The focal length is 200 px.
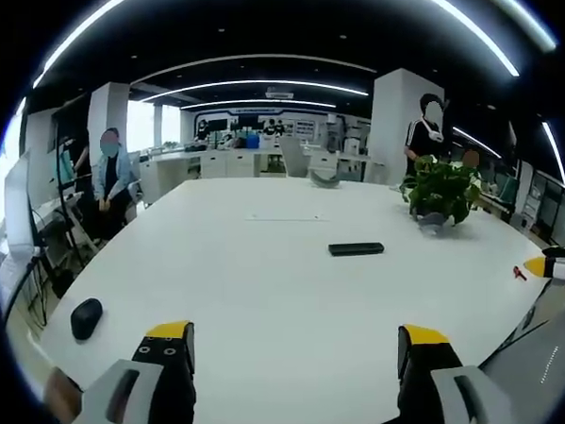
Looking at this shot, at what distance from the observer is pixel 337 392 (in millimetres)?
162

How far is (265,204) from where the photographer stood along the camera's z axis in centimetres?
75.7

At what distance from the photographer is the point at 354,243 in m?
0.49

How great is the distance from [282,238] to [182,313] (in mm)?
318

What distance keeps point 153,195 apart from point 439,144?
11.721 feet

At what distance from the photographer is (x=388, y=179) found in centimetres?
281.7

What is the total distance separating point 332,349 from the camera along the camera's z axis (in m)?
0.23

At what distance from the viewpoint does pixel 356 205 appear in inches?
31.24

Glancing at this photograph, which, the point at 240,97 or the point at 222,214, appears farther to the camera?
the point at 240,97

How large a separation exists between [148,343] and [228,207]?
66.7 cm

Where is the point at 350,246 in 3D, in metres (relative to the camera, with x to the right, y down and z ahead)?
(0.171, 0.087, 0.477)

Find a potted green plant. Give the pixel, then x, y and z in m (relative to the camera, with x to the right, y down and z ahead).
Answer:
(440, 193), at (0.607, -0.087, 0.590)

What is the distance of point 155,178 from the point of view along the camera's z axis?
252.0 cm

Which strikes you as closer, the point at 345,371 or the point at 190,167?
the point at 345,371

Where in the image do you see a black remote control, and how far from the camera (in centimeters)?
[357,249], 46.5 centimeters

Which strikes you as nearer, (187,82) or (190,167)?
(190,167)

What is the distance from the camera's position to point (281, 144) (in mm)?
1655

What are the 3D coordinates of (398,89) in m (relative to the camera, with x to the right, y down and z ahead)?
(1.727, -1.955, 2.265)

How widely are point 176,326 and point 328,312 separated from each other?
0.27 m

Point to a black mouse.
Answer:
[86,317]

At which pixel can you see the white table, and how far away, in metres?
[269,296], 0.330 metres
